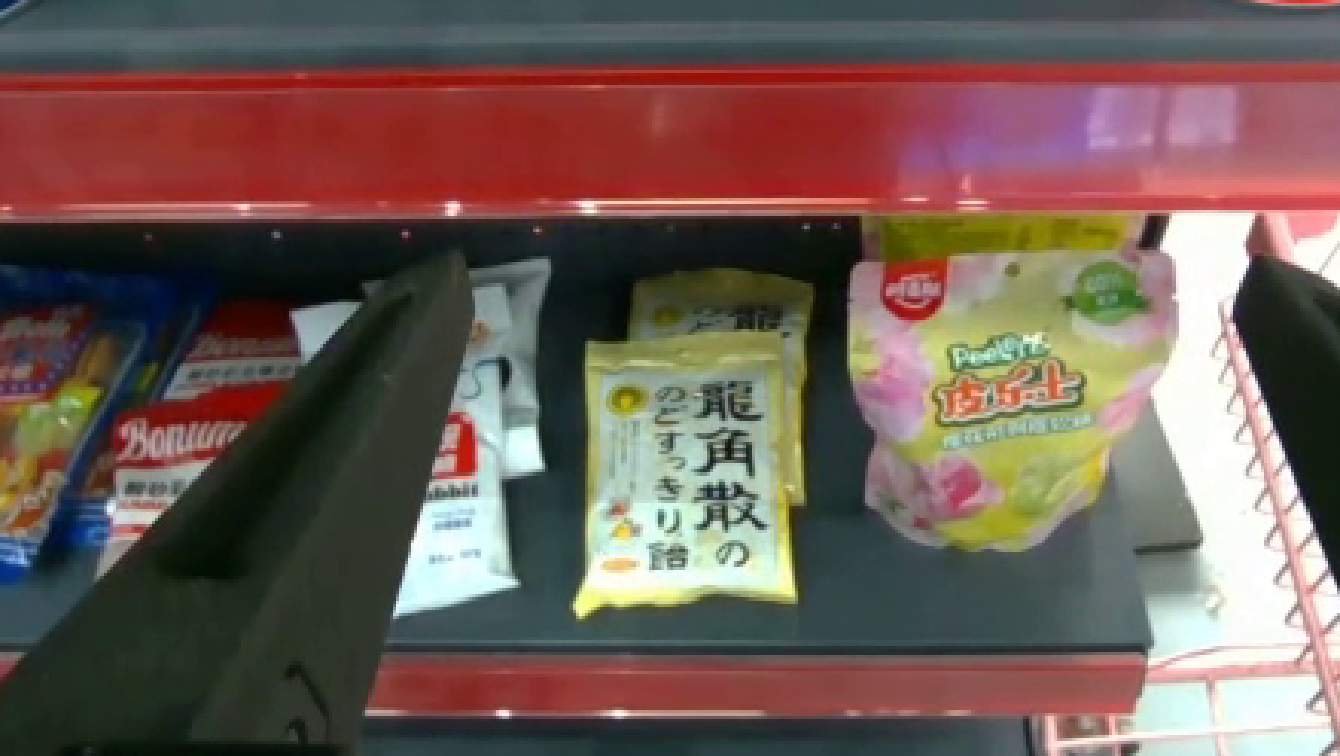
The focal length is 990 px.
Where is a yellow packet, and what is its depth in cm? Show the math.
Location: (686, 394)
Edges: (669, 340), (685, 602)
Apparent size = √((685 - 669)² + (602 - 340)²) = 262 px
Real size ≈ 17.7 cm
Depth = focal length · real size / apparent size = 990 · 17.7 / 262 = 66.9 cm
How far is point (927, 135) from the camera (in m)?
0.272
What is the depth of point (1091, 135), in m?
0.275
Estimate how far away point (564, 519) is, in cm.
66.2
